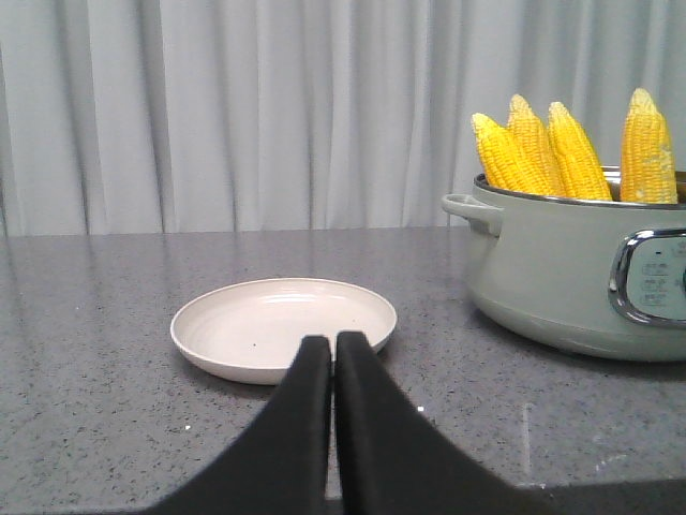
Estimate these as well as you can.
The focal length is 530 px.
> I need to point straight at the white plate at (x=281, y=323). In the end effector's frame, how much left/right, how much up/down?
left: 0.041 m / down: 0.186 m
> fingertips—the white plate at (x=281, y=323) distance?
0.378 m
